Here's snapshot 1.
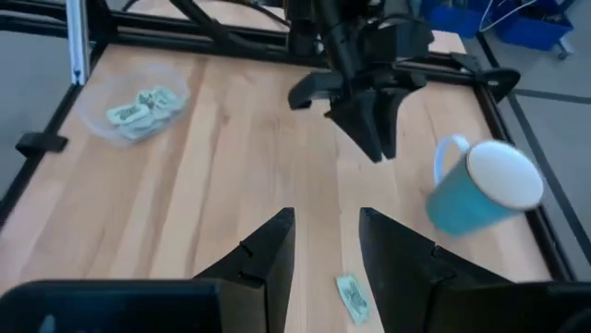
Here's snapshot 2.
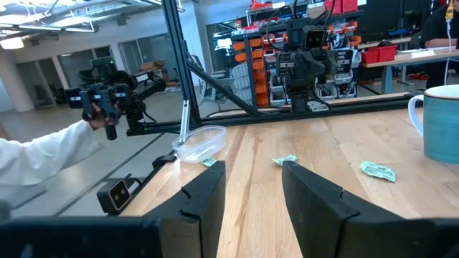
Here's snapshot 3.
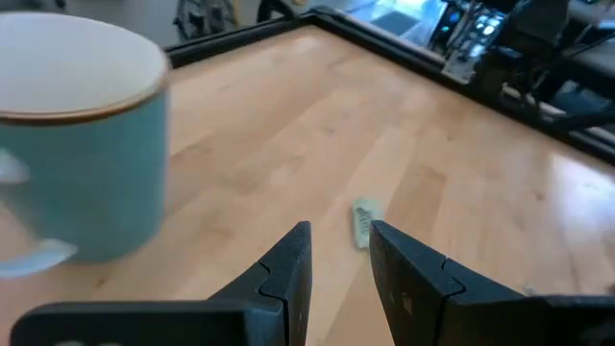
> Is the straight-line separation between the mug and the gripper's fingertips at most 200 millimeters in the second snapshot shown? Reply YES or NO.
NO.
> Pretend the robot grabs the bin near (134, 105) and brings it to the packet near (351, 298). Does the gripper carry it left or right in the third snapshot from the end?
Right.
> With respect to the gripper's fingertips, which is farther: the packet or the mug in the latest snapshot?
The packet.
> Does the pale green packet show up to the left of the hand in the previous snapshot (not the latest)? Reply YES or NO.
NO.
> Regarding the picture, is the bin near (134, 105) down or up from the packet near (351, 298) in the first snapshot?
Up.
